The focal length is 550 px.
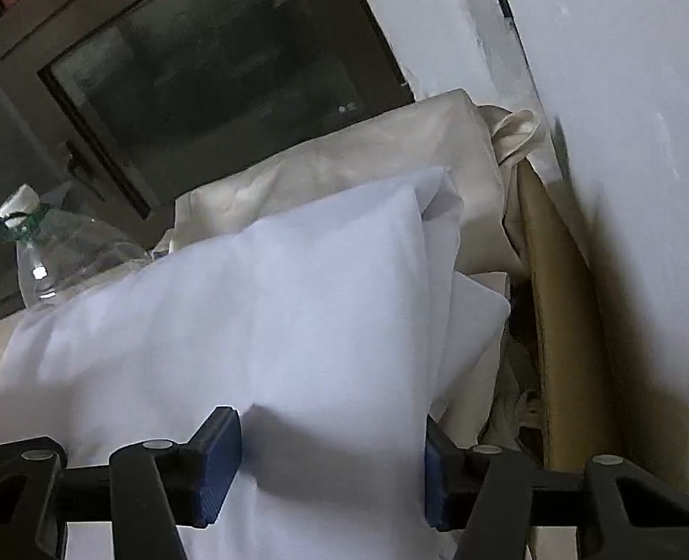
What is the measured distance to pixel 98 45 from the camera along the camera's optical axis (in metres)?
0.901

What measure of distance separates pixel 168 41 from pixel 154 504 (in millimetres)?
991

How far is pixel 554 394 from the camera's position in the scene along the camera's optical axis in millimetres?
196

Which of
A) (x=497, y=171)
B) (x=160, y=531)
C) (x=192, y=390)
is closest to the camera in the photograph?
(x=160, y=531)

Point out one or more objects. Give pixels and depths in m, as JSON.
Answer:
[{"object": "cream garment", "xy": [336, 163], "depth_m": 0.349}]

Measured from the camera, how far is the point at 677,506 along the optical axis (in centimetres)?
6.8

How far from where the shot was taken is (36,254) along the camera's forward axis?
22.08 inches

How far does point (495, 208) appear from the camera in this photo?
0.267m

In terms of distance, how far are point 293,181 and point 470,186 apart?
127 mm

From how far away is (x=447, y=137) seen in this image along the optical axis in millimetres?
314

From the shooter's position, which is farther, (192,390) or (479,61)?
(479,61)

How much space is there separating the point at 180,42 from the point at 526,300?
866mm

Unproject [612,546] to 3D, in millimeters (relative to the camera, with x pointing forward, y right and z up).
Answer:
(60, 35, -34)

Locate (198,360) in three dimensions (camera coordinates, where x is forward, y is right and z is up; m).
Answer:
(0.165, -0.045, -0.024)

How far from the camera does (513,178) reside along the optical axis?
0.930 feet

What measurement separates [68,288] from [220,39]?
548 millimetres

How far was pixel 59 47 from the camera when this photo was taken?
0.883m

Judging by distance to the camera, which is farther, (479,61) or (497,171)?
(479,61)
